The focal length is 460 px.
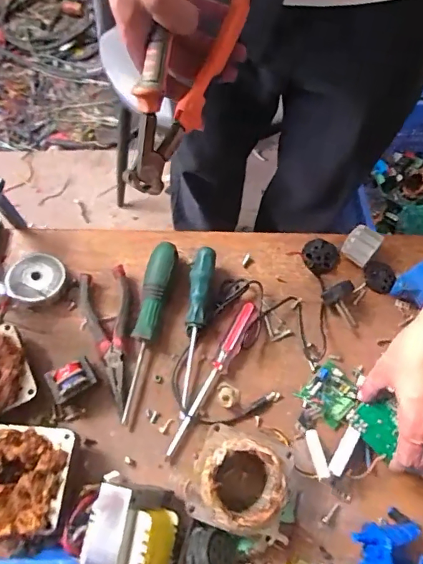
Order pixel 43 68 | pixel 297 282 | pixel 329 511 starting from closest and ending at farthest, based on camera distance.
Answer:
pixel 329 511 → pixel 297 282 → pixel 43 68

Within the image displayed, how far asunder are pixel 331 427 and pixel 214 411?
4.65 inches

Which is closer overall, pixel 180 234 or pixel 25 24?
pixel 180 234

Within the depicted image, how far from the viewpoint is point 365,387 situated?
0.43 meters

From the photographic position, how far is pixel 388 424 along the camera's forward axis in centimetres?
44.2

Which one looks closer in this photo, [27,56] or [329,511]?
[329,511]

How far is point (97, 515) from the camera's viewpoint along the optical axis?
394 millimetres

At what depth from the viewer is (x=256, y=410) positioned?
18.52 inches

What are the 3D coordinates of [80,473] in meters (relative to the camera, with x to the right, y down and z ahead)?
(-0.124, 0.180, 0.439)

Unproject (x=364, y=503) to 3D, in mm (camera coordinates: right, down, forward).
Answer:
(146, 211, 450)

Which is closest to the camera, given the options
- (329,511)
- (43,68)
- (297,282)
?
(329,511)

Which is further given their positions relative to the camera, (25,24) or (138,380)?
(25,24)

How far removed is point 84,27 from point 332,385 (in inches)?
64.48

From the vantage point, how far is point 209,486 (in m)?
0.39

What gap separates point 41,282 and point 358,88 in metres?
0.42

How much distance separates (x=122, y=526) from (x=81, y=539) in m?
0.06

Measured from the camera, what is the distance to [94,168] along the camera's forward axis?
1.36 m

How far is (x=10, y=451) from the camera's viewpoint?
1.313 ft

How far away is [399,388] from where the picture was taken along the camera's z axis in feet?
1.23

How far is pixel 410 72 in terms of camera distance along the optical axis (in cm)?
53.5

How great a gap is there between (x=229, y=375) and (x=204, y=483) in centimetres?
11.7

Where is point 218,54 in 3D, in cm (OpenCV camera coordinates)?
(0.6, -19.1, 37.3)

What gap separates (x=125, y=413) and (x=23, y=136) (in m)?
1.24
